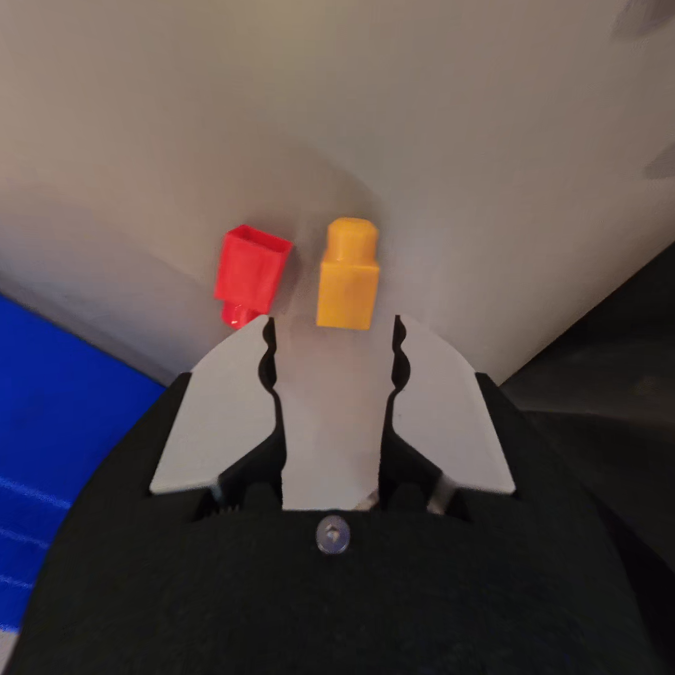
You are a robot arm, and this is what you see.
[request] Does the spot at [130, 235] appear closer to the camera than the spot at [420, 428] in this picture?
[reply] No.
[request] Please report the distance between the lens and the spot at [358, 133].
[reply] 14.6 centimetres.
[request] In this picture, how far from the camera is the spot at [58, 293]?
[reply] 19.2 centimetres.
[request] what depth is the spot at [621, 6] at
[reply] 12.3 centimetres.
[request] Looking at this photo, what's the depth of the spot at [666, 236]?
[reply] 16.9 centimetres.
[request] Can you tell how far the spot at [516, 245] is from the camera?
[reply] 17.4 centimetres.
